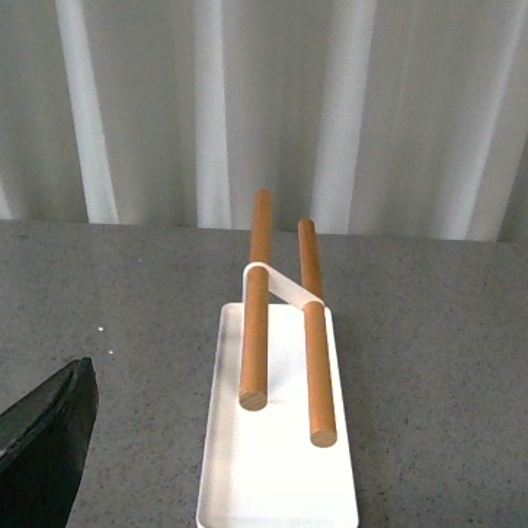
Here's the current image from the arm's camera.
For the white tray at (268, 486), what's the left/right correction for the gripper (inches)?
Should be 0.5 inches to the left.
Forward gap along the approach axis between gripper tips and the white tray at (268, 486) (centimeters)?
19.3 centimeters more.
